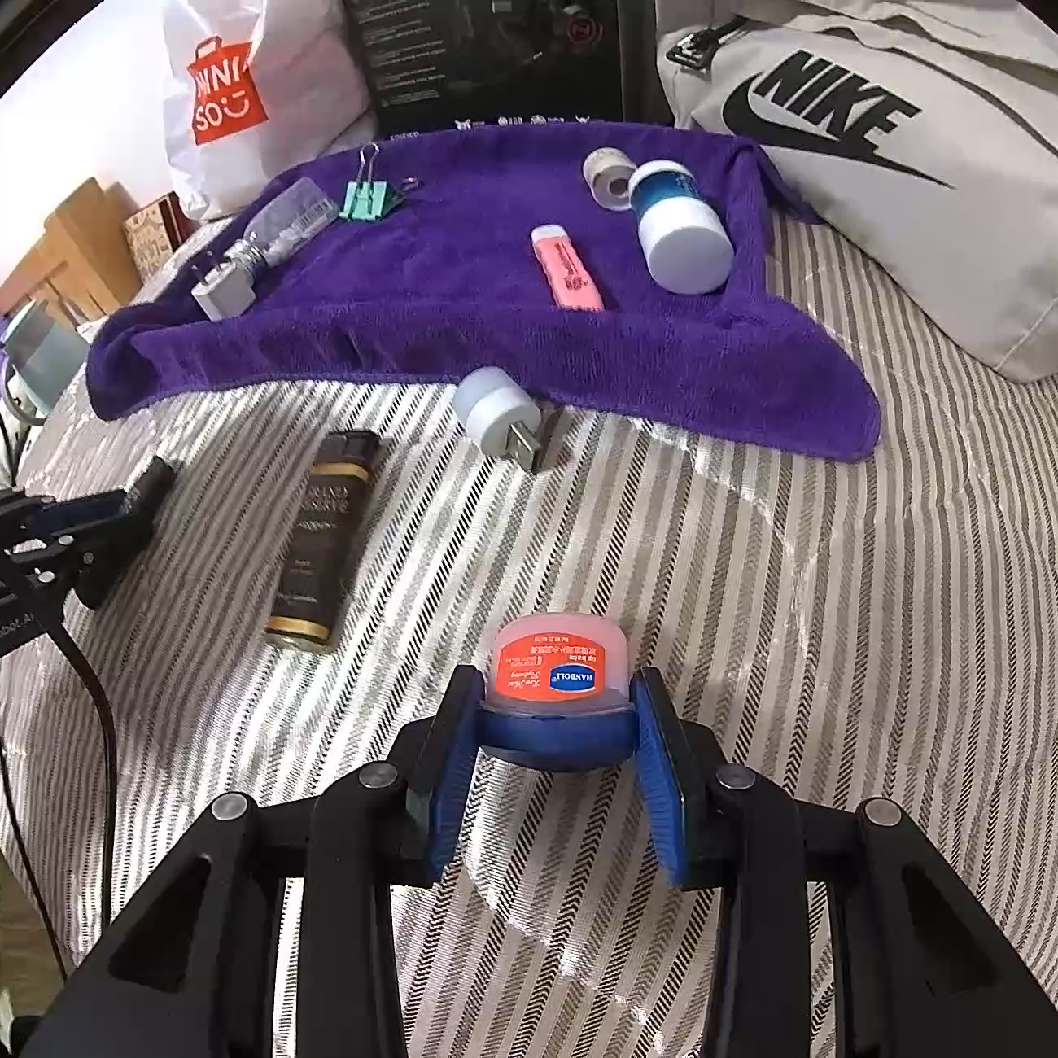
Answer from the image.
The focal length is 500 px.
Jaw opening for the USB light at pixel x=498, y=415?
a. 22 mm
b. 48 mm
a
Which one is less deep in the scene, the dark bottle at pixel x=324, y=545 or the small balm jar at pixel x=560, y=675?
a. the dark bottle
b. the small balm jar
b
